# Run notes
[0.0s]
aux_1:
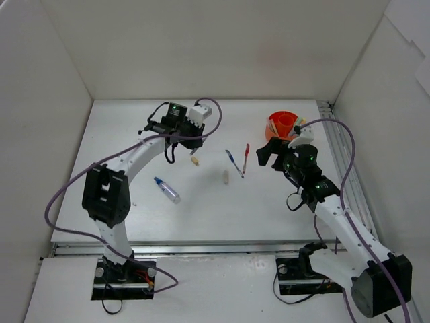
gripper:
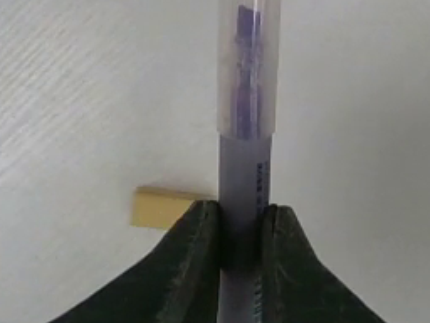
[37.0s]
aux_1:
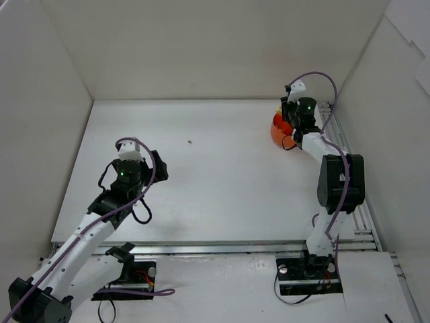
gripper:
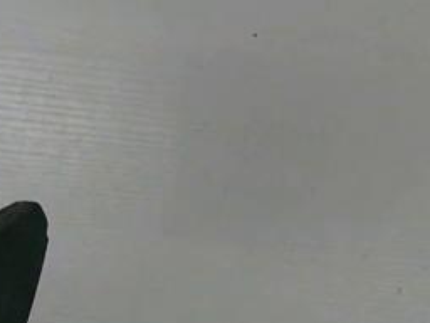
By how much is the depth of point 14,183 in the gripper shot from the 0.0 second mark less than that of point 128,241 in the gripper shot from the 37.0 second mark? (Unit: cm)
5 centimeters
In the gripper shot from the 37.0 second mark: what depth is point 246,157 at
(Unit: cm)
35 centimeters
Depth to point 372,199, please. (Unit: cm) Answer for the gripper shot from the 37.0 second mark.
35 centimeters
